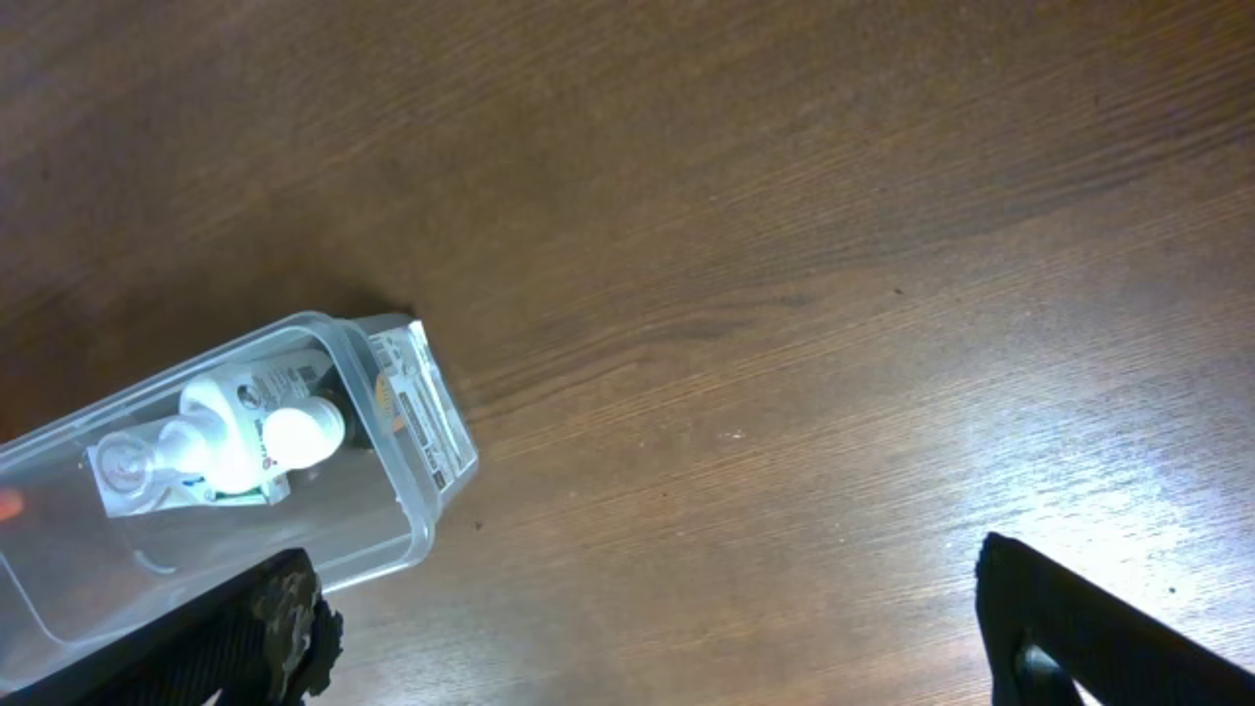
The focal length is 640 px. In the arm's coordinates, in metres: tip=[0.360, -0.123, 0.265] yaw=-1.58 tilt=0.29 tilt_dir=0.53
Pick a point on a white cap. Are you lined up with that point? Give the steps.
White cap: at (302, 428)
Spot straight below the gripper: (699, 328)
Offset right in the picture ≈ -0.171 m
Offset up in the picture ≈ -0.036 m
Picture right, in the arm's axes = (cos(yaw), sin(yaw)) = (cos(-1.58), sin(-1.58)) = (-0.009, -1.000)
Picture up, in the arm's axes = (-sin(yaw), cos(yaw)) = (1.000, -0.009)
Move = offset right × picture right + offset up × picture up = -0.171 × (-0.009, -1.000) + (-0.036) × (1.000, -0.009) = (-0.034, 0.171) m
Goal = tip + move = (0.360, -0.123) + (-0.034, 0.171) = (0.326, 0.048) m
Distance to move = √((-0.034)² + 0.171²) = 0.174 m
Lined up (within 0.02 m)? 0.174 ≥ 0.02, so no
